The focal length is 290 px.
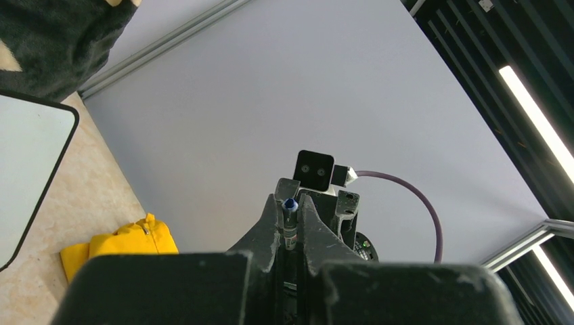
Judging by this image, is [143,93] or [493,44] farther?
[493,44]

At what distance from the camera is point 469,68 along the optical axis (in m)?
2.405

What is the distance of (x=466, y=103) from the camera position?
83.6 centimetres

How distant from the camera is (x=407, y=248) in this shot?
0.816m

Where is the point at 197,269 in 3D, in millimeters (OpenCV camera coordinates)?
(-11, 13, 35)

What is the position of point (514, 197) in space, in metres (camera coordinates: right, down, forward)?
(0.631, 0.098, 0.817)

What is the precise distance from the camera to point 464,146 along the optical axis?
0.829 metres

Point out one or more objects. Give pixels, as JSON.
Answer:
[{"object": "silver marker", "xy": [290, 227]}]

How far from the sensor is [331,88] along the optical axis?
33.32 inches

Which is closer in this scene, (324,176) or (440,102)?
(324,176)

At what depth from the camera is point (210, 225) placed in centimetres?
82.8

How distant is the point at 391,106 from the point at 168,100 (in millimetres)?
647

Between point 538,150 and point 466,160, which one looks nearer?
point 466,160

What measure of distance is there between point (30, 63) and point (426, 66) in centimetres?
87.7

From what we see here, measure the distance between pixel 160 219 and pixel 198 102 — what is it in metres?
0.352

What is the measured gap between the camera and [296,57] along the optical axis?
0.854m

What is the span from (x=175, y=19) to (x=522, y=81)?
2191mm

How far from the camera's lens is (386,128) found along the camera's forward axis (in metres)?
0.836
